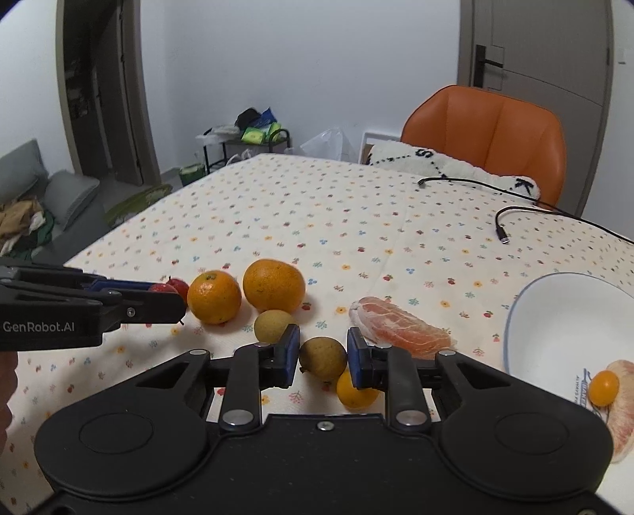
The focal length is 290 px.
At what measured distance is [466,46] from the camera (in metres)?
1.081

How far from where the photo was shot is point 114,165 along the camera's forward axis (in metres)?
2.553

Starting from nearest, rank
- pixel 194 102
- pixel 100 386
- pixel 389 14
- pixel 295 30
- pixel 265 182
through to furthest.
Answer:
pixel 100 386
pixel 265 182
pixel 389 14
pixel 295 30
pixel 194 102

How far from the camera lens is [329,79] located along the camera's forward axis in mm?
1520

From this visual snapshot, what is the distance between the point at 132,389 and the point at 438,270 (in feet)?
0.805

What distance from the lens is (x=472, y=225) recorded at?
0.320 meters

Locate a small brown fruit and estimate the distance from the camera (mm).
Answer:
(322, 357), 125 mm

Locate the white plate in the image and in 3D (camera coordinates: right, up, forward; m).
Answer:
[554, 317], at (0.175, -0.043, 0.174)

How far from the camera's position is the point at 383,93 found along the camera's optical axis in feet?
4.736

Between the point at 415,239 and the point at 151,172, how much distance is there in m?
2.813

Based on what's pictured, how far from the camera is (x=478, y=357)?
0.576 ft

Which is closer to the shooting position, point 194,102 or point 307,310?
point 307,310

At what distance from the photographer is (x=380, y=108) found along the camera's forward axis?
4.938 feet

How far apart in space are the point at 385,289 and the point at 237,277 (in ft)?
0.409

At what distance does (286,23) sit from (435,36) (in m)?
0.903

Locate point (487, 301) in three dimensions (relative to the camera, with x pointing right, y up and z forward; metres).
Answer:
(0.134, -0.033, 0.218)

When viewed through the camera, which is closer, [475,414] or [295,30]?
[475,414]

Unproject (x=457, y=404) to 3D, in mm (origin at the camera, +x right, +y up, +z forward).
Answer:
(33, -35, 62)

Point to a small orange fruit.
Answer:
(354, 392)

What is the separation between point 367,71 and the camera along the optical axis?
55.34 inches
